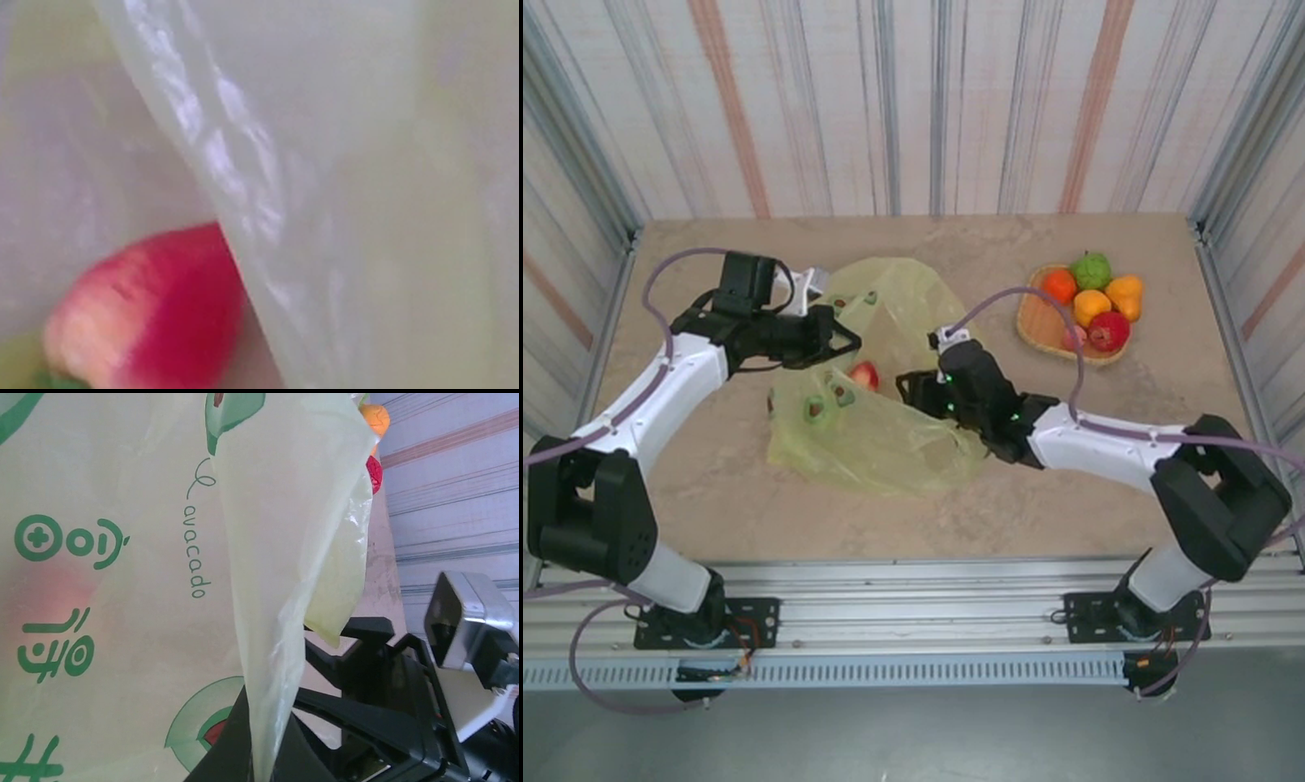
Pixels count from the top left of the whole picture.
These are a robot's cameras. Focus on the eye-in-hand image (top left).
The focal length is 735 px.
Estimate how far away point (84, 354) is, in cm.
20.7
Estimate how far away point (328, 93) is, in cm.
24.8
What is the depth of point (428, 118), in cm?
24.3
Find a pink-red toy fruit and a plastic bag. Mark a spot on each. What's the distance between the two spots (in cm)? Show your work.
Pink-red toy fruit: at (149, 322), depth ≈ 20.5 cm
Plastic bag: at (512, 231), depth ≈ 22.4 cm
Offset across the image ≈ 11.3 cm
Depth offset = 22.4 - 20.5 = 1.9 cm
Total distance = sqrt(offset across the image^2 + depth offset^2) = sqrt(11.3^2 + 1.9^2) = 11.5 cm
